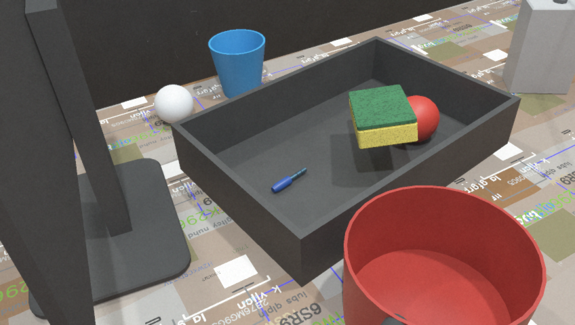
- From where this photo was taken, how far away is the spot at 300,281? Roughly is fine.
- 52 cm
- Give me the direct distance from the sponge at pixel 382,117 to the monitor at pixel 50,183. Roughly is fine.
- 39 cm
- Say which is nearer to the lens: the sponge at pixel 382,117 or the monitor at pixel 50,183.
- the monitor
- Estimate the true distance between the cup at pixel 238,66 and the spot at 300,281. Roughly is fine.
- 38 cm
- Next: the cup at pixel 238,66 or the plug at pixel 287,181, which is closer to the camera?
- the plug
